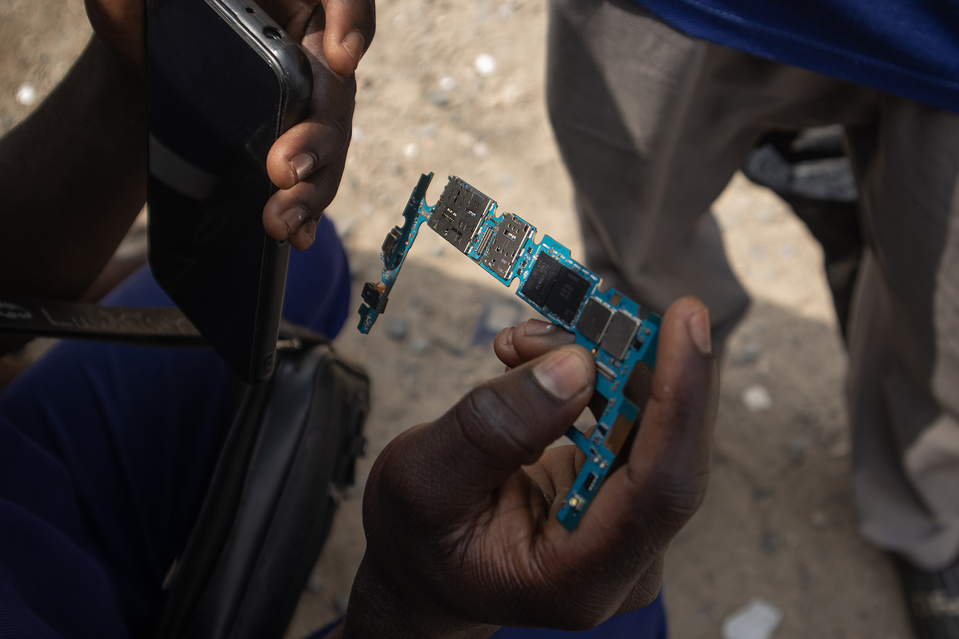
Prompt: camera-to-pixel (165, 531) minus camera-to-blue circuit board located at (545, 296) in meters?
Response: I'd say 0.10 m.

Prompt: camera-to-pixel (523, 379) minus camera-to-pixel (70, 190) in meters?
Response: I'd say -0.12 m.

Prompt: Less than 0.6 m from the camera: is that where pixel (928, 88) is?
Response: Yes

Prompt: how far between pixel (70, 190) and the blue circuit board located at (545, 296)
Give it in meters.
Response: It comes to 0.23 m.

